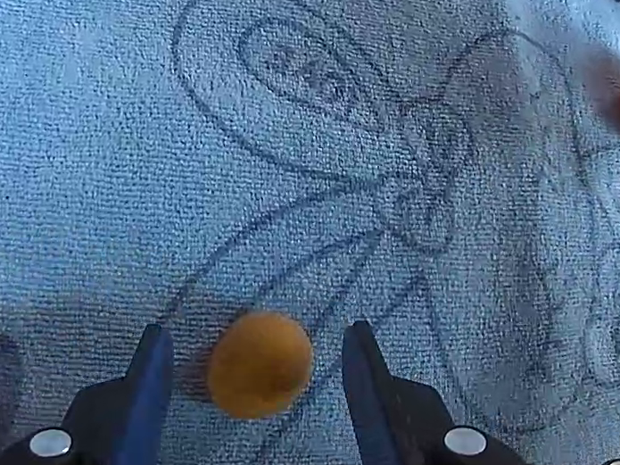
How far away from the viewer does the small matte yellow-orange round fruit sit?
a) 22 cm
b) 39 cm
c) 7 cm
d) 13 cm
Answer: d
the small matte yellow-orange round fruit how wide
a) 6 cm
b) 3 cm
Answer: b
